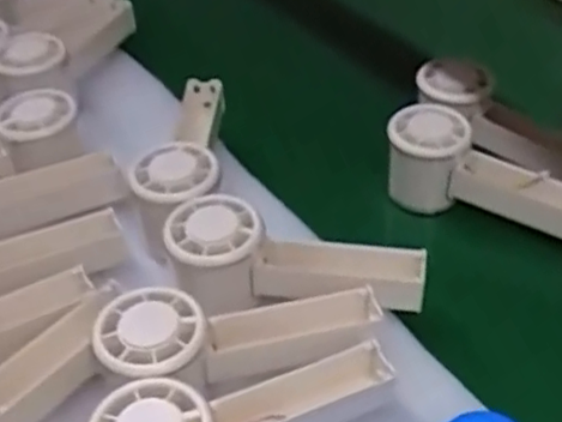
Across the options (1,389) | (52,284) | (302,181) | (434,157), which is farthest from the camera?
(302,181)

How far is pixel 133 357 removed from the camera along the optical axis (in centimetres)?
38.8

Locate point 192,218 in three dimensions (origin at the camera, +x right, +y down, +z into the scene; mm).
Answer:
(-51, 4, 460)

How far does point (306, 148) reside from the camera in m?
1.46

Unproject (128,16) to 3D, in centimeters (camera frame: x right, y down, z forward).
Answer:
(-13.5, -17.3, 70.0)

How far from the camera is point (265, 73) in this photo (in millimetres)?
1163

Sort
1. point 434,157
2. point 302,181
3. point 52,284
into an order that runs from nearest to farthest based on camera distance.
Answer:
point 52,284 → point 434,157 → point 302,181

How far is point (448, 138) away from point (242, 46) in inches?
21.83

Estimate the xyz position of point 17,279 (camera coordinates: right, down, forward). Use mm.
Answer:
(-151, 40, 461)

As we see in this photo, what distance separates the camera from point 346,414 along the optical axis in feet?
1.35

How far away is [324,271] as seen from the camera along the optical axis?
454 millimetres

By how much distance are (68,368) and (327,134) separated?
3.590 ft

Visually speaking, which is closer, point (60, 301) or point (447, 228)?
point (60, 301)

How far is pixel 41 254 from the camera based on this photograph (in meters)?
0.47

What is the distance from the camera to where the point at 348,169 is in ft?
5.16

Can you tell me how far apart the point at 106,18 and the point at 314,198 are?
35.95 inches

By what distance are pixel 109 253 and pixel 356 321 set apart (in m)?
0.16

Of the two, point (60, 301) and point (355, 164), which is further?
point (355, 164)

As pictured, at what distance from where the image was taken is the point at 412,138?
1.751ft

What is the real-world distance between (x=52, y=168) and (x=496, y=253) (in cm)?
31.4

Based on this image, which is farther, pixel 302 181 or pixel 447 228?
pixel 302 181

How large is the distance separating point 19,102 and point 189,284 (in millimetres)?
198

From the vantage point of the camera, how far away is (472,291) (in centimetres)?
57.6
